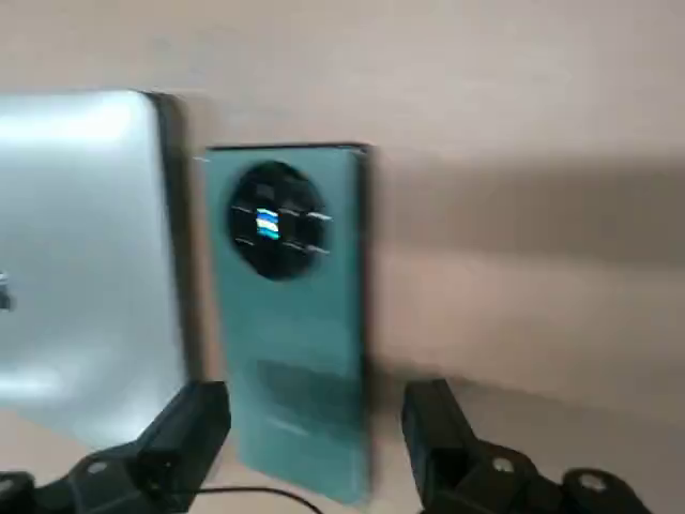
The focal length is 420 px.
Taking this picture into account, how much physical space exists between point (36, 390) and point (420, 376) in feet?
0.852

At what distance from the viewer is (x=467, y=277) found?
0.476 ft

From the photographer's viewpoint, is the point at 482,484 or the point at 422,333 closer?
the point at 482,484

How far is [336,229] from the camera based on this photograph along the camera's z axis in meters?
0.149

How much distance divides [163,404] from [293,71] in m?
0.178

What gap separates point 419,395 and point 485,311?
0.131 feet

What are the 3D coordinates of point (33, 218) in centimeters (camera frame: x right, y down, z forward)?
(-16.9, -2.3, 22.3)

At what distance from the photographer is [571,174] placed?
0.125m

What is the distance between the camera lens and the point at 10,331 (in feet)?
0.867

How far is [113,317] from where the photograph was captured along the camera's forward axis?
215 millimetres

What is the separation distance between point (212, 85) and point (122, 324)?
0.426ft

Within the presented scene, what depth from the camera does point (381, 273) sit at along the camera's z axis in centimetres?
15.8

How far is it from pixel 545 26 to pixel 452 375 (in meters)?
0.119

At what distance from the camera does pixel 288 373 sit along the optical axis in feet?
0.579

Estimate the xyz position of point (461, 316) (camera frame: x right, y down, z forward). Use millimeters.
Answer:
(42, 20, 149)

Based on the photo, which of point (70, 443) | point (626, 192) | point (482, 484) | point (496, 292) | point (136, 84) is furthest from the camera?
point (70, 443)

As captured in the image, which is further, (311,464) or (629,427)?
(311,464)

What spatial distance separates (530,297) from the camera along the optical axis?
0.454 feet

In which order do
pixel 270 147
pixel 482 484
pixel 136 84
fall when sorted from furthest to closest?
pixel 136 84 > pixel 270 147 > pixel 482 484

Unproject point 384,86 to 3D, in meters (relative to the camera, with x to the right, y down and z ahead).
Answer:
(0.013, -0.060, 0.140)

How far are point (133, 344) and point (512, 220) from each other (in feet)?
0.627

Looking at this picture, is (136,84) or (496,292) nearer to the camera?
(496,292)

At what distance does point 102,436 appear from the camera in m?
0.252
